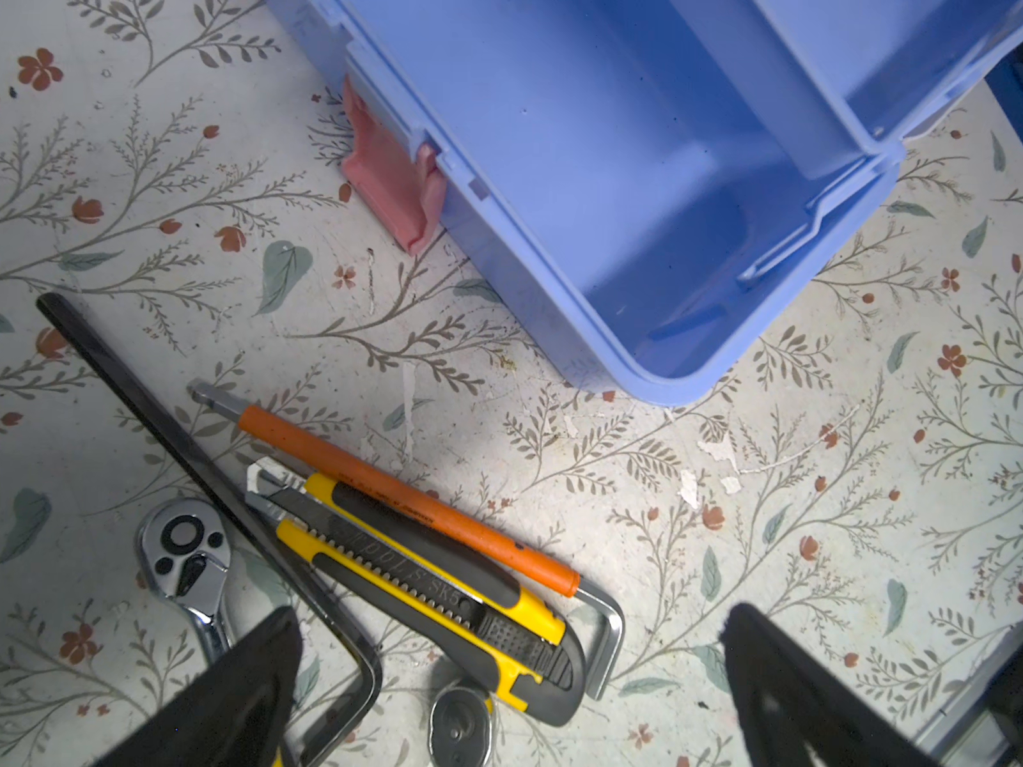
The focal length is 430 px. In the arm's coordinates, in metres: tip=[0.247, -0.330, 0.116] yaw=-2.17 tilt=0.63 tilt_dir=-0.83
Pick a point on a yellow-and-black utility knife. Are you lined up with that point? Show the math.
Yellow-and-black utility knife: at (406, 568)
Spot straight below the gripper: (471, 544)
Error right in the image ≈ -0.027 m
Error up in the image ≈ -0.009 m
Image right, in the arm's axes = (cos(yaw), sin(yaw)) = (cos(-2.17), sin(-2.17)) = (-0.564, -0.826)
Image up, in the arm's axes = (-sin(yaw), cos(yaw)) = (0.826, -0.564)
Move = error right · image right + error up · image up = -0.027 · (-0.564, -0.826) + (-0.009) · (0.826, -0.564) = (0.008, 0.027) m
New position = tip + move = (0.247, -0.330) + (0.008, 0.027) = (0.255, -0.303) m
Distance to move = √(0.008² + 0.027²) = 0.028 m
Lined up (within 0.02 m)? 0.028 ≥ 0.02, so no
